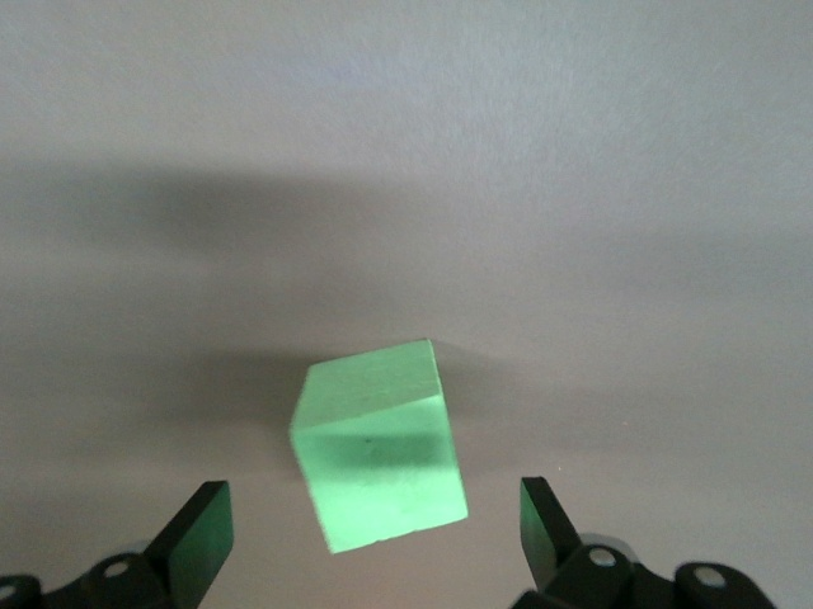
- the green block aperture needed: 61 millimeters
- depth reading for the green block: 192 millimeters
